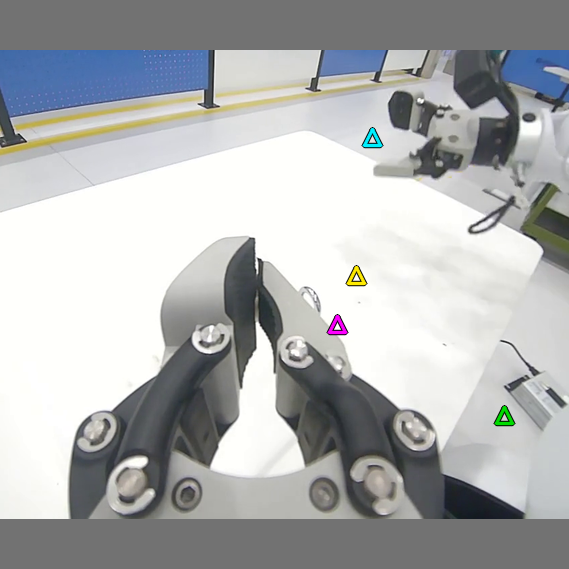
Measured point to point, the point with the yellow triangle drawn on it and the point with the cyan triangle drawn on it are 257.7 centimeters apart.
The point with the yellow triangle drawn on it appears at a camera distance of 47.0 centimeters.
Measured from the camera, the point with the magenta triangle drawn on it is 40.1 centimeters away.
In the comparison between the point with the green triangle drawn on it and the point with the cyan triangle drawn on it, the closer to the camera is the point with the green triangle drawn on it.
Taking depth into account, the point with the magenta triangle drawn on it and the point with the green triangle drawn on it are 100.3 centimeters apart.
